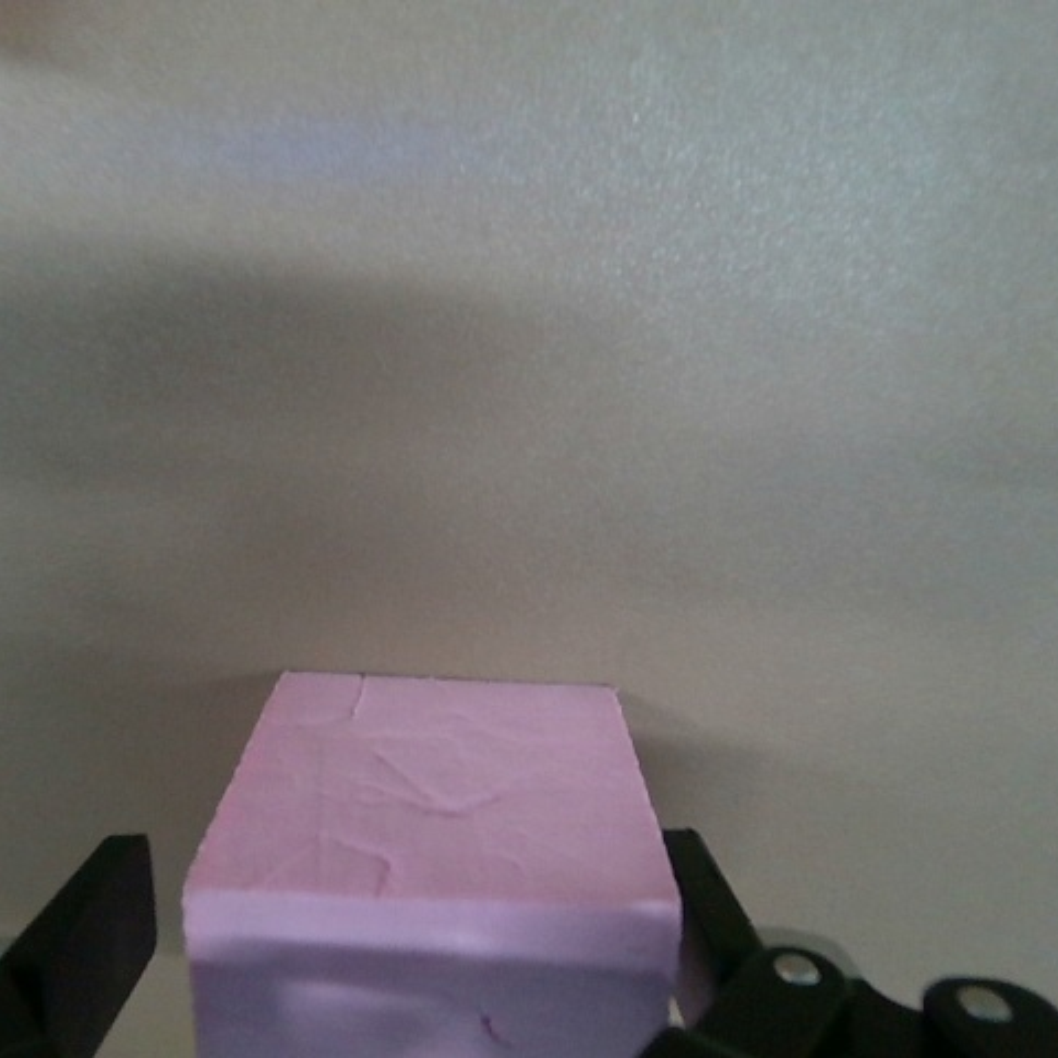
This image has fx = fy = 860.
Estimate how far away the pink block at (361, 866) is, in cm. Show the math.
Real size ≈ 6.2 cm
Edges: (192, 866), (666, 866)
Size in the image = 666 - 192 = 474 px
Distance from the camera = focal length * real size / size in the image = 860 * 6.2 / 474 = 11.2 cm
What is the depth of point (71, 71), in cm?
13.0
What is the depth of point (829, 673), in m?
0.159
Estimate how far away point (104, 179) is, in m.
0.135
